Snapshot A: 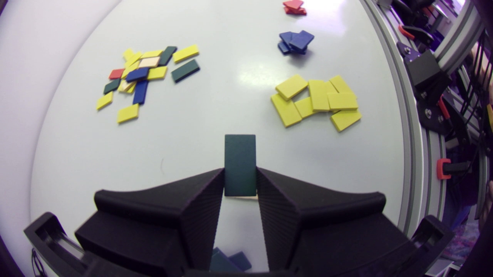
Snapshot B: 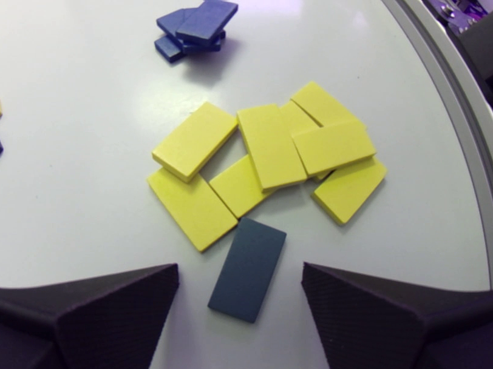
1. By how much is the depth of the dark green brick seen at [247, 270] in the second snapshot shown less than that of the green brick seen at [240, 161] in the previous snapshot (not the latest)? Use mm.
29 mm.
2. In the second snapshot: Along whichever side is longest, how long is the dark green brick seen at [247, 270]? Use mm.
42 mm.
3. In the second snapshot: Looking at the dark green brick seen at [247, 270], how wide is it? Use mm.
21 mm.
